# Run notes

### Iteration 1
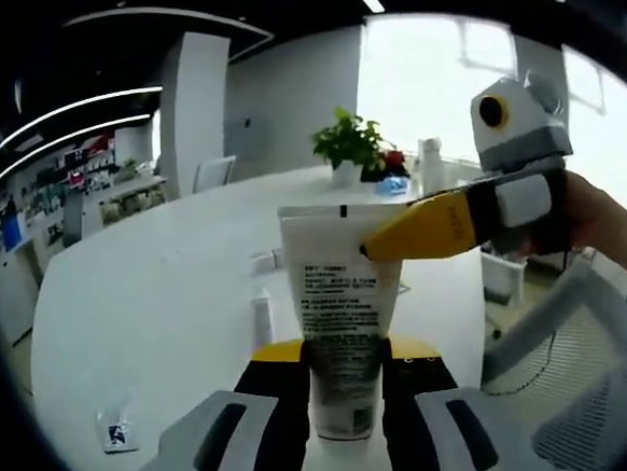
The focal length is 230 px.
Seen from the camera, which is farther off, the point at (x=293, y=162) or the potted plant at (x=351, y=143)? point at (x=293, y=162)
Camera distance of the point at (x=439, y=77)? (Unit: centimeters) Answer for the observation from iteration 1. 161.8
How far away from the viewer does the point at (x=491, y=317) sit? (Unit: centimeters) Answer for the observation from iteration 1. 82.8

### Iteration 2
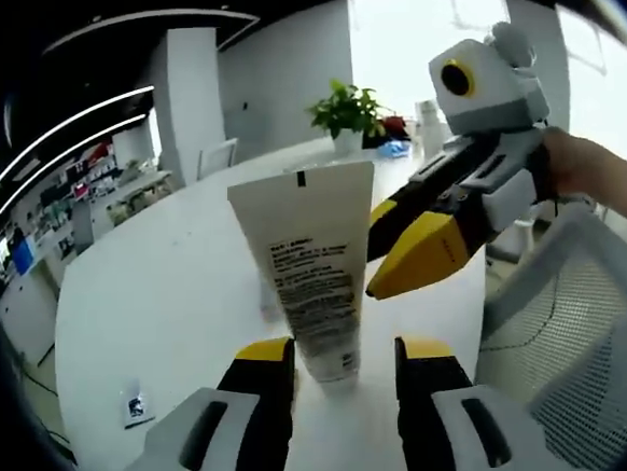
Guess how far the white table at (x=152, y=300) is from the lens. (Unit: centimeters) 30.7

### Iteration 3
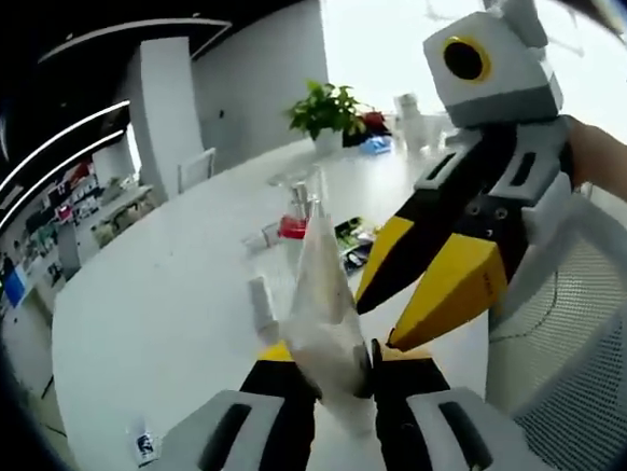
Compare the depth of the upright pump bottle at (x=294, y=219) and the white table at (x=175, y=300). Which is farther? white table
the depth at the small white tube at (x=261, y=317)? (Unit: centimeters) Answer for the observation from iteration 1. 25.6
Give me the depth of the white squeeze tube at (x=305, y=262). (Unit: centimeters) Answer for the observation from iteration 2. 10.3
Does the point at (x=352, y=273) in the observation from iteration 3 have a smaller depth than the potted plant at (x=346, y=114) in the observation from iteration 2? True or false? True.
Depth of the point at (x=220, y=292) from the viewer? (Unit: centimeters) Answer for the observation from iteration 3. 32.0
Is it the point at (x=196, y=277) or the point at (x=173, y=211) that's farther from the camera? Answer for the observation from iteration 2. point at (x=173, y=211)
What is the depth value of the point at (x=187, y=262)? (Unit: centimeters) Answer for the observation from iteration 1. 42.4
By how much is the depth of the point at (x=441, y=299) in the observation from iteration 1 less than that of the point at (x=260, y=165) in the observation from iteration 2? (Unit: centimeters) 76.1
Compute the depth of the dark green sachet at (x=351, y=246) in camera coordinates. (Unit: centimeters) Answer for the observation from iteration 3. 35.3
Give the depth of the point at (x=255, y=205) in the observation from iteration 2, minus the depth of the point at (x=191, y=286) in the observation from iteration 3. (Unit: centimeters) -25.7
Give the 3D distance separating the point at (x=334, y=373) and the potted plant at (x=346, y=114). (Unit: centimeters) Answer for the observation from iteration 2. 99.4
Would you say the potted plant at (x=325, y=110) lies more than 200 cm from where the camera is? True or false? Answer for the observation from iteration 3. False.
